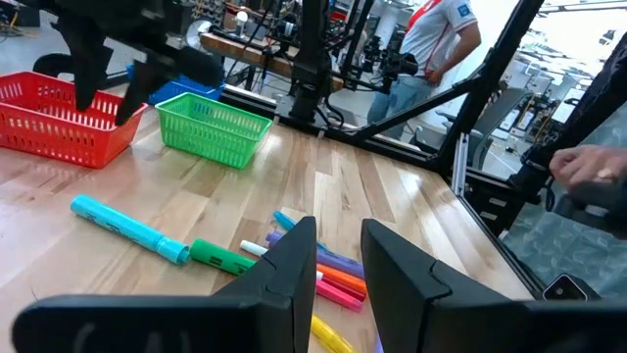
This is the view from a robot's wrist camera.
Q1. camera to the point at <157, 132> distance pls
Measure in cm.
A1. 50.6 centimeters

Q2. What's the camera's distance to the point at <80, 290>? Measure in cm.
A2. 24.6 centimeters

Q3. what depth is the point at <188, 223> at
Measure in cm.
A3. 35.0 centimeters

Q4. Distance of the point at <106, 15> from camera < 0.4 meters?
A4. Yes

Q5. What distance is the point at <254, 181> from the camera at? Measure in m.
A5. 0.471 meters

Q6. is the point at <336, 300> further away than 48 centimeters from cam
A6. No

